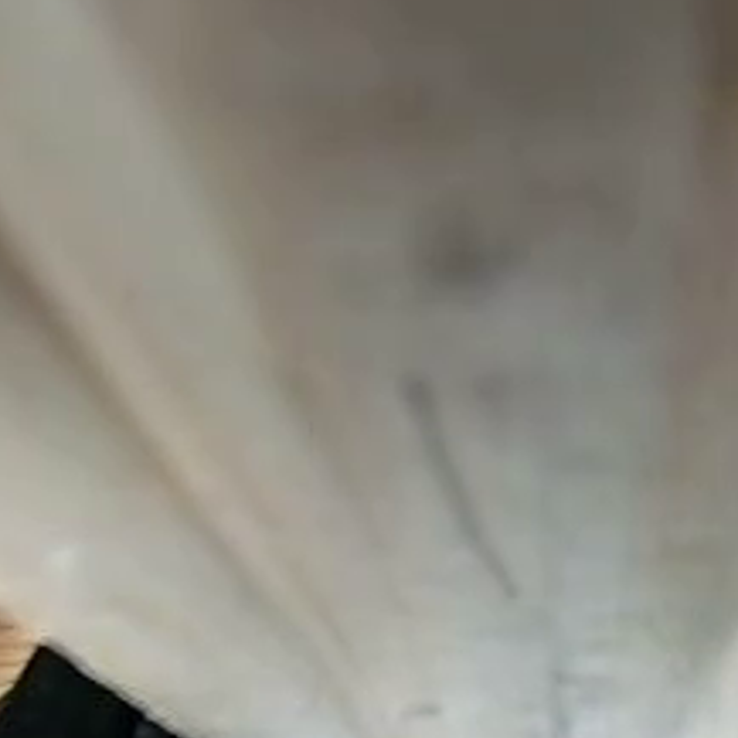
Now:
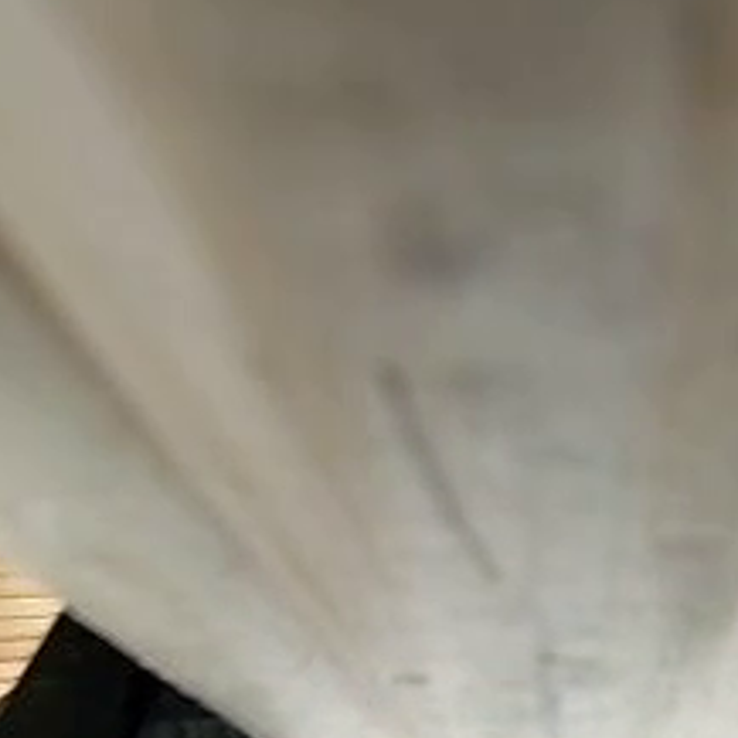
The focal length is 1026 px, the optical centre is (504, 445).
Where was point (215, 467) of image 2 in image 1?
moved
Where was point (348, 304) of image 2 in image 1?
moved
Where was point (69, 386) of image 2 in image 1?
moved
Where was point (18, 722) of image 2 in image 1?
on the gripper
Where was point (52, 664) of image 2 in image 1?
on the gripper
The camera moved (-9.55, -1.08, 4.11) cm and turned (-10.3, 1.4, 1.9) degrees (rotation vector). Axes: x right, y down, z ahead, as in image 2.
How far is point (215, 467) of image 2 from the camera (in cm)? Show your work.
In image 1: it moved, so can't triangulate
Depth ≈ 5.3 cm
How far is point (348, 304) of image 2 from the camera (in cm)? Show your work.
In image 1: it moved, so can't triangulate
Depth ≈ 4.5 cm
